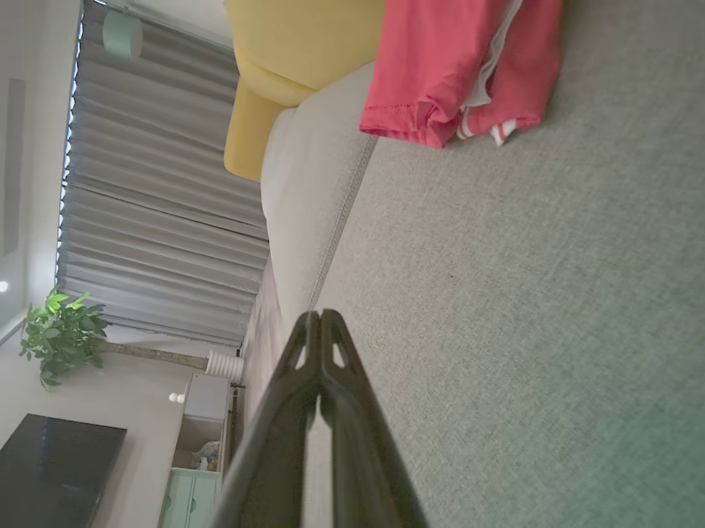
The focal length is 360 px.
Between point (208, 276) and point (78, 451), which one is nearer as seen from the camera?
point (78, 451)

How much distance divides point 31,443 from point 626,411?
3265 mm

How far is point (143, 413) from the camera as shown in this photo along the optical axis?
2.81 meters

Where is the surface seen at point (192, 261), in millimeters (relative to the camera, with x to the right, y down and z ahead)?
(-1715, -32, 3752)

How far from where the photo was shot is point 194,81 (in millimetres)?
3240

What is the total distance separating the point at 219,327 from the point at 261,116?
8.046 ft

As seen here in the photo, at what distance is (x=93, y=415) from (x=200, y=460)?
3.234ft

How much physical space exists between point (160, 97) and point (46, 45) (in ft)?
3.14

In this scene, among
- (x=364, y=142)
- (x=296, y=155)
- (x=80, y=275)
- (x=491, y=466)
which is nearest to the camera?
(x=491, y=466)

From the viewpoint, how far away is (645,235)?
0.403 feet

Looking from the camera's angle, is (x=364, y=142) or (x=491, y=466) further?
(x=364, y=142)

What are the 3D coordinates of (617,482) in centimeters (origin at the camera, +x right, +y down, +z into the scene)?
(8.0, 6.6, 11.0)

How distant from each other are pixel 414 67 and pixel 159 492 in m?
2.97

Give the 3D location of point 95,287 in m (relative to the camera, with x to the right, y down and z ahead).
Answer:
(-2.757, 0.246, 3.598)

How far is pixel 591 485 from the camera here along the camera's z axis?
0.12 meters

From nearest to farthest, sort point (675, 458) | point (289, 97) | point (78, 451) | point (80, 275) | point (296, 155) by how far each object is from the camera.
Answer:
point (675, 458) → point (296, 155) → point (289, 97) → point (78, 451) → point (80, 275)

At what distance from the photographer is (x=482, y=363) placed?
16.4cm

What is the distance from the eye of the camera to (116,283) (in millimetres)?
3635

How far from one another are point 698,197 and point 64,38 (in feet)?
13.61

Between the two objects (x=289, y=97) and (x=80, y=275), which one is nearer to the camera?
(x=289, y=97)

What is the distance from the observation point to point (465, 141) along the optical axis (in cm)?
22.3

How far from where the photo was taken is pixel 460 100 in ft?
0.58

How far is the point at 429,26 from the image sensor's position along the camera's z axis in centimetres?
22.4
